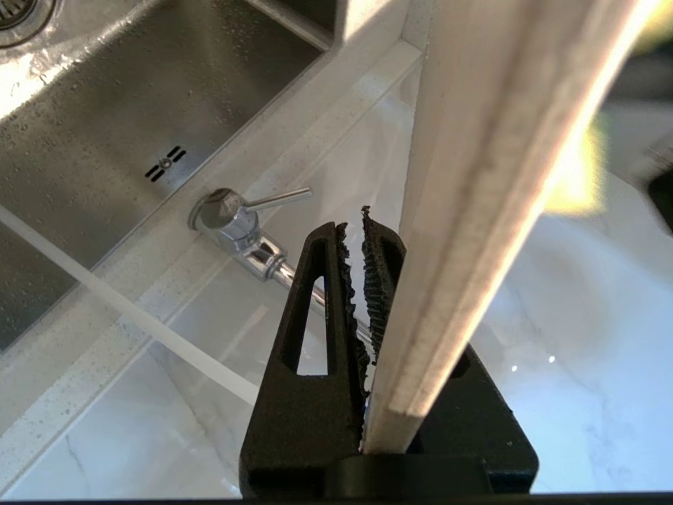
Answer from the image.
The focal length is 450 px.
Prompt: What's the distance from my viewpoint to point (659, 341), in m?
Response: 0.562 metres

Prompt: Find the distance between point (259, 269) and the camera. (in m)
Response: 0.484 metres

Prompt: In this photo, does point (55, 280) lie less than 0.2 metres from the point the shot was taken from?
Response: no

